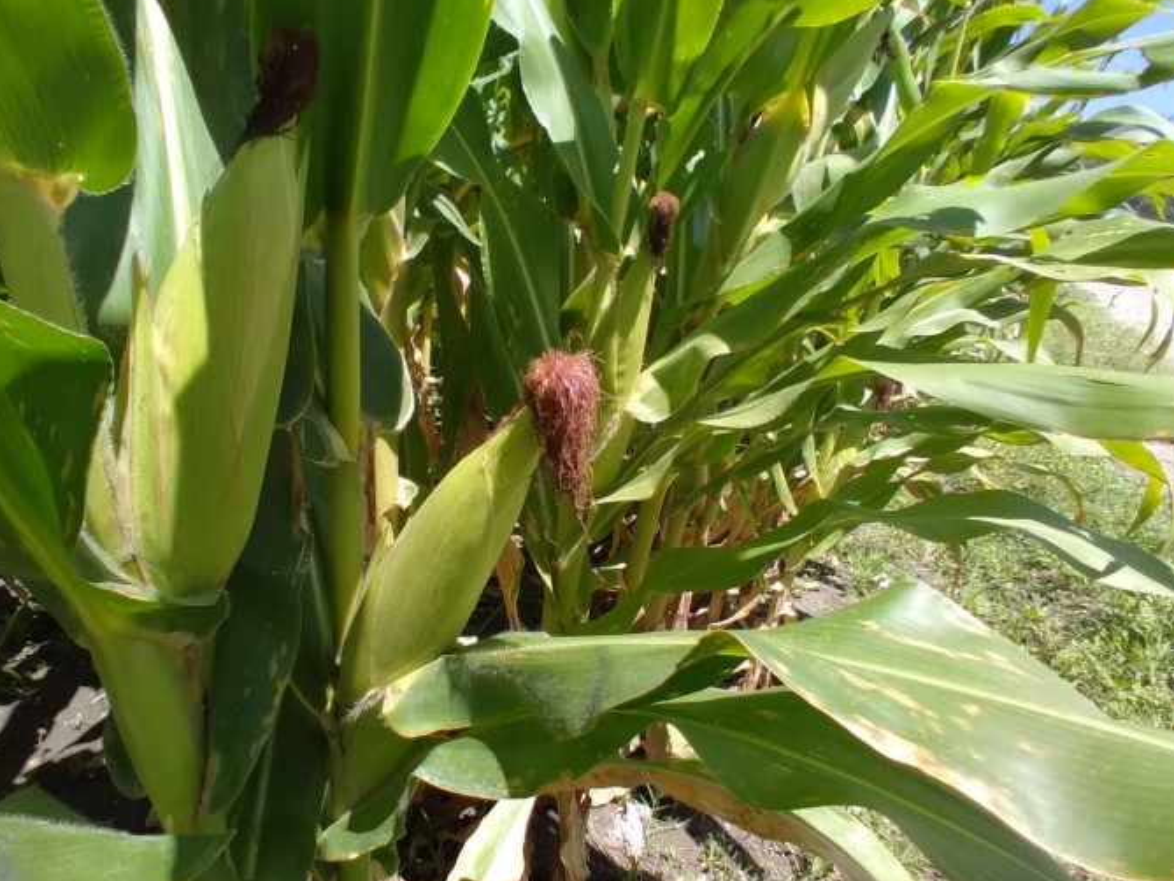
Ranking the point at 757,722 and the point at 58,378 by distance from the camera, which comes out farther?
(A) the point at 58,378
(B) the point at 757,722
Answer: (B)
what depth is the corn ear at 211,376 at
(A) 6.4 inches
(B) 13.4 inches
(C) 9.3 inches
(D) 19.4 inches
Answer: (D)
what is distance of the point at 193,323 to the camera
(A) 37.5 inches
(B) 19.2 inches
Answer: (B)
